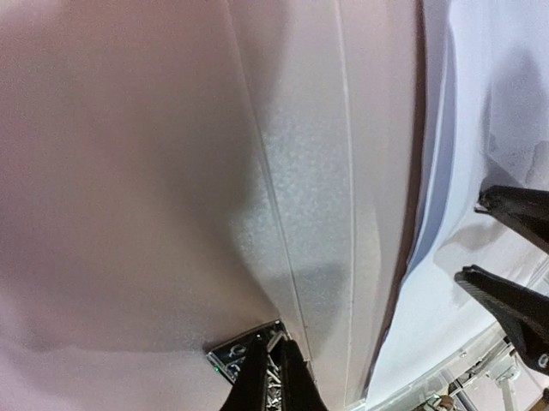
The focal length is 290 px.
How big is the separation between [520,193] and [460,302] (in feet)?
0.38

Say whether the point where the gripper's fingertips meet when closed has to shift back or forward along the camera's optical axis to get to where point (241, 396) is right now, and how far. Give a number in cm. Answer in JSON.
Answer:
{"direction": "back", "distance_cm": 3.3}

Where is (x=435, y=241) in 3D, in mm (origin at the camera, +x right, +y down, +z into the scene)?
(63, 16, 101)

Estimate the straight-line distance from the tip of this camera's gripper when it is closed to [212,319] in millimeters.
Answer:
27

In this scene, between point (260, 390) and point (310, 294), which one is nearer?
point (260, 390)

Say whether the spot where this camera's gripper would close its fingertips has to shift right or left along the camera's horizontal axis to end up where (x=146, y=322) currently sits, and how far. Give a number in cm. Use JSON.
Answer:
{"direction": "left", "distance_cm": 3.6}

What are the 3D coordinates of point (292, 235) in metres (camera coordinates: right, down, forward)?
(0.005, 0.009, 0.074)

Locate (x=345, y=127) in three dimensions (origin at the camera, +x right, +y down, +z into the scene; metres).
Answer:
(0.016, -0.017, 0.062)

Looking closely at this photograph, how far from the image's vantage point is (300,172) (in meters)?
0.06

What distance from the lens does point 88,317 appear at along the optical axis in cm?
6.6

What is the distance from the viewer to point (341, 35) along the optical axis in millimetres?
50

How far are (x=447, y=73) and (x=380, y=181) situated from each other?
0.04 metres

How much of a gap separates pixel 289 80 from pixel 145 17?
0.03 m

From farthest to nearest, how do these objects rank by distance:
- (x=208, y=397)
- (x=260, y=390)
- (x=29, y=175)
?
(x=208, y=397) → (x=260, y=390) → (x=29, y=175)

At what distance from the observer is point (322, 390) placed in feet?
0.49

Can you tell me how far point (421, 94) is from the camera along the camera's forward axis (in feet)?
0.21

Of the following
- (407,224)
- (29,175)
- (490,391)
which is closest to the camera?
(29,175)

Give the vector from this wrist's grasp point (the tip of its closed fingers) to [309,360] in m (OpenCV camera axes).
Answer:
(0.016, 0.019, 0.024)

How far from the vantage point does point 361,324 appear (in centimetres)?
11.4

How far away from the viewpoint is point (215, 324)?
0.273 feet

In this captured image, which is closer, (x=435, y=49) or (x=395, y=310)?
(x=435, y=49)

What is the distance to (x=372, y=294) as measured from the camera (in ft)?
0.34

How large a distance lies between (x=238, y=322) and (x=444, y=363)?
35.5 cm

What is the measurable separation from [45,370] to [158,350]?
49 mm

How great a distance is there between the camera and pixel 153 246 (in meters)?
0.06

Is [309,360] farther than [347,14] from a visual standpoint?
Yes

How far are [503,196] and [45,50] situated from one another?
13.4 cm
